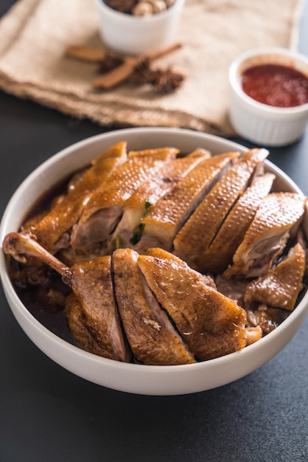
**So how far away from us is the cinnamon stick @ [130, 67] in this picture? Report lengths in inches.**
29.2 inches

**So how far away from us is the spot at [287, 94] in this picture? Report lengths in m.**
0.710 metres

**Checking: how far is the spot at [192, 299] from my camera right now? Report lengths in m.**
0.497 metres

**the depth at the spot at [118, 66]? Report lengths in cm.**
75.0 centimetres

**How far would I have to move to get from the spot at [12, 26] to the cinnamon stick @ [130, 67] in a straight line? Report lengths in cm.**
12.3 centimetres

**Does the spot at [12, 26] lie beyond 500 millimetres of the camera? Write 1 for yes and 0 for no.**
1

